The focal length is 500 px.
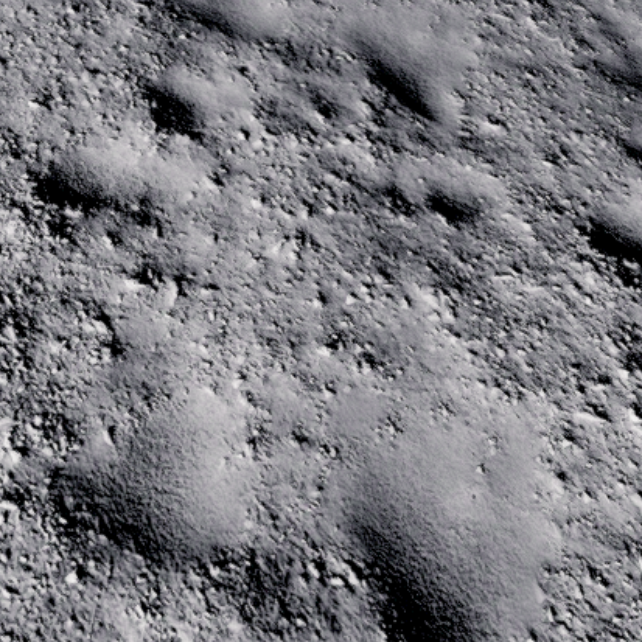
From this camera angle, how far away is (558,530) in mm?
2945

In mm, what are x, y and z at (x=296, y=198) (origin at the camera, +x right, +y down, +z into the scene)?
(-186, -927, 3727)

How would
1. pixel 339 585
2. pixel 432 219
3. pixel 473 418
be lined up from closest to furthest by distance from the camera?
pixel 339 585, pixel 473 418, pixel 432 219

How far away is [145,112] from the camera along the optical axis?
3.90 m

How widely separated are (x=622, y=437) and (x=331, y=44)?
3.99 metres

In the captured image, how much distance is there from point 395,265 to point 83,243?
216 cm

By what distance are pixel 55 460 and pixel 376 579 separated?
190cm

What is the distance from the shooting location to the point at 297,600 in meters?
2.65

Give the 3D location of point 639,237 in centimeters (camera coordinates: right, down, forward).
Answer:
(255, -68, 393)

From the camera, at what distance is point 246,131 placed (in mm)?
3941

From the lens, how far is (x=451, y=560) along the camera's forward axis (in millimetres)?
2810

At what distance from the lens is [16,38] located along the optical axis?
13.4 feet

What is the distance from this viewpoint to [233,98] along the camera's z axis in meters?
4.07

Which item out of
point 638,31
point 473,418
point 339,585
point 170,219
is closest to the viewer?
point 339,585

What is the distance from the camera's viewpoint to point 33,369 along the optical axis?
3.02m

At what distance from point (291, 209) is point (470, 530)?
96.3 inches

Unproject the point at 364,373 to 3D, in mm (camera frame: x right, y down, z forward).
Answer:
(281, 338, 3210)

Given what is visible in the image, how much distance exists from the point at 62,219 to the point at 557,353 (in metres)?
3.54

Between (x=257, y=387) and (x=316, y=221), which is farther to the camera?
(x=316, y=221)

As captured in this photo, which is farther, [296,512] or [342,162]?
[342,162]

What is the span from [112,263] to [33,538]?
168 cm

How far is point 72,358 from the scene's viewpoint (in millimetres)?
3066

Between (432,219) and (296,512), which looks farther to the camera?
(432,219)
